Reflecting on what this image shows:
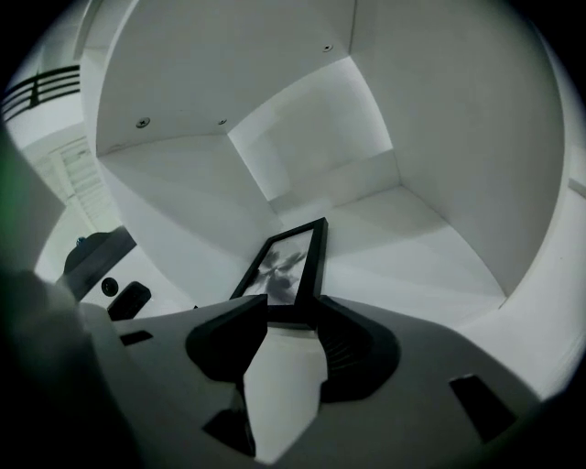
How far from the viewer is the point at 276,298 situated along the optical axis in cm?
13.5

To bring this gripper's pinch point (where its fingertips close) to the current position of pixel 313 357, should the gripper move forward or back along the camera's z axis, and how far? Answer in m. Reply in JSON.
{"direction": "back", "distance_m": 0.024}

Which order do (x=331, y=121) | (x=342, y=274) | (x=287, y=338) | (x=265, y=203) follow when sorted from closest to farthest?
1. (x=287, y=338)
2. (x=342, y=274)
3. (x=331, y=121)
4. (x=265, y=203)

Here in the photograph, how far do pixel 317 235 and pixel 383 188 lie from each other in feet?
0.485

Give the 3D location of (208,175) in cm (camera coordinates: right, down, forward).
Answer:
(-11.9, -7.8, 16.6)

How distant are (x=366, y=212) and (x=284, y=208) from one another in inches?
6.23

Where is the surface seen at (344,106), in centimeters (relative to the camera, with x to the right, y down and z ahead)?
(8.0, -19.9, 16.8)

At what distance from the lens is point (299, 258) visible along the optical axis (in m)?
0.164

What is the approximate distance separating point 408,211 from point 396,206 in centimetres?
2.1

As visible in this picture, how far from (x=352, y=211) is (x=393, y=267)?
123 millimetres

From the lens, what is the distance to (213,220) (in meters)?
0.161

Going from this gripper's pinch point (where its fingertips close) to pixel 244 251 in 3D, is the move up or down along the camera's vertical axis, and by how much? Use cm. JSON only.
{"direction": "up", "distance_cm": 2.4}

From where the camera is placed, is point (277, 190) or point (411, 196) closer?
point (411, 196)

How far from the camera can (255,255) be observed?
0.208 m

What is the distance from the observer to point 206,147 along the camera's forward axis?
16.8 centimetres

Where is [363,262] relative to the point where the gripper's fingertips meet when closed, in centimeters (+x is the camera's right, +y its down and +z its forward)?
(7.6, -2.2, 2.0)

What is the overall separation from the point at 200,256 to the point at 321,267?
0.135 meters

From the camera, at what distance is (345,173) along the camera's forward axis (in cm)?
21.7

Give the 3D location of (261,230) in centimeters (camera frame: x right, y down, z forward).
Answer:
(-5.7, -0.2, 23.6)

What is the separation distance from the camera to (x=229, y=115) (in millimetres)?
160

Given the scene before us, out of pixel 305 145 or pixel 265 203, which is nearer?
pixel 305 145

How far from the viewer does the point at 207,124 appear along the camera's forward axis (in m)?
0.145

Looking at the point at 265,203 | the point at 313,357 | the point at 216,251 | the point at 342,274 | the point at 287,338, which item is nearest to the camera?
the point at 313,357

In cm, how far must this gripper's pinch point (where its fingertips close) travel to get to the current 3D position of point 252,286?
7.1

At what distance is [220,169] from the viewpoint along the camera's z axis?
18.6 centimetres

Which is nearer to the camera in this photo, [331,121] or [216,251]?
[216,251]

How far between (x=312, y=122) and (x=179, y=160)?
0.207 metres
